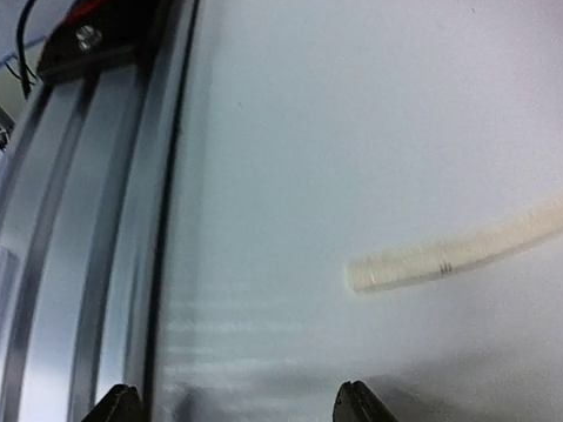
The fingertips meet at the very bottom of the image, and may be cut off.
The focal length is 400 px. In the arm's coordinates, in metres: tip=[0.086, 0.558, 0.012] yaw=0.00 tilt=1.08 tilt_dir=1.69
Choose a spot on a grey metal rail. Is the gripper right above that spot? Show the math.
Grey metal rail: pixel (74, 268)
Spot straight below the gripper: (249, 407)
Error right in the picture ≈ -0.062 m
Error up in the picture ≈ 0.046 m
Picture right, in the arm's axes = (cos(yaw), sin(yaw)) = (cos(0.00), sin(0.00)) = (1.000, 0.000)
Picture up, in the arm's axes = (-sin(yaw), cos(yaw)) = (0.000, 1.000)
Move = error right * picture right + error up * picture up = -0.062 * (1.000, 0.000) + 0.046 * (0.000, 1.000) = (-0.062, 0.046) m
Target = tip + move = (0.086, 0.558) + (-0.062, 0.046) = (0.024, 0.604) m
Length of the move = sqrt((-0.062)^2 + 0.046^2) = 0.077 m
Lined up (within 0.02 m)? 0.077 >= 0.02, so no
